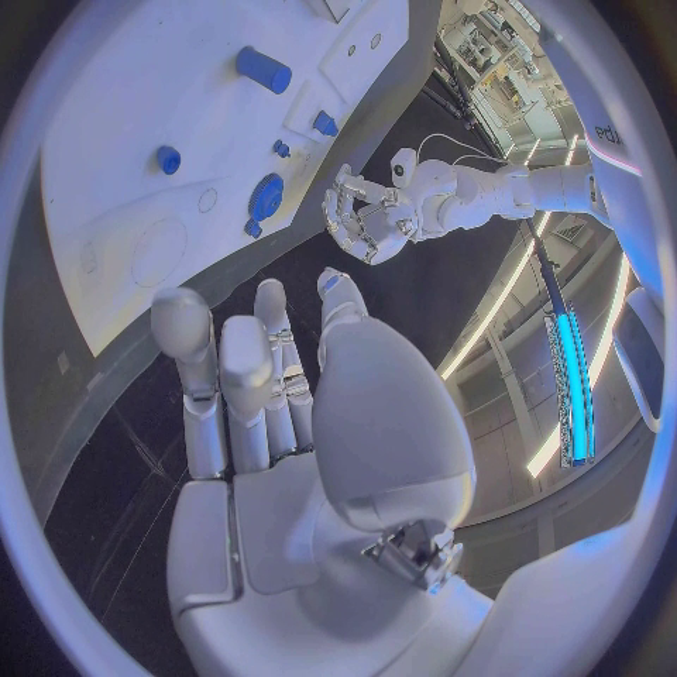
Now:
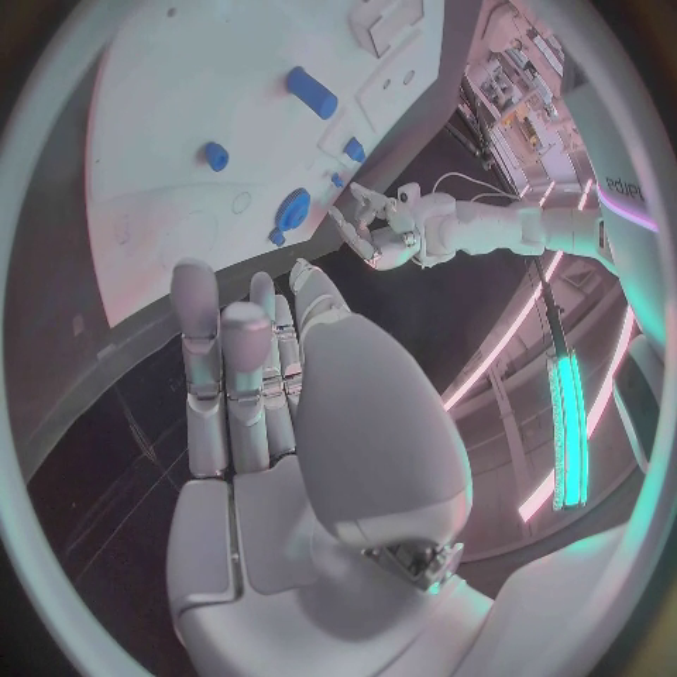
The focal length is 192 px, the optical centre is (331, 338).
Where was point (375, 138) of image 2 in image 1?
[347, 109]
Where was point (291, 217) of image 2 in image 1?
[265, 205]
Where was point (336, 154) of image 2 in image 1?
[305, 131]
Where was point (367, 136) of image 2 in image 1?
[337, 107]
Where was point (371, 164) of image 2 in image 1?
[345, 136]
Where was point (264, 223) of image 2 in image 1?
[236, 217]
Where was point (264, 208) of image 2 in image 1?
[234, 201]
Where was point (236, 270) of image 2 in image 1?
[215, 270]
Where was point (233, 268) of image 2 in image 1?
[211, 269]
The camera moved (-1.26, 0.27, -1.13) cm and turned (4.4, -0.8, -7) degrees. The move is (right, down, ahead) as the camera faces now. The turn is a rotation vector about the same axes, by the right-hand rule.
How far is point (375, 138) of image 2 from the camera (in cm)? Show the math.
In image 1: (347, 109)
Lens distortion: too large to triangulate
Depth: about 25.9 cm
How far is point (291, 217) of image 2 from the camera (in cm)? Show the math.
In image 1: (265, 205)
Lens distortion: too large to triangulate
Depth: about 25.2 cm
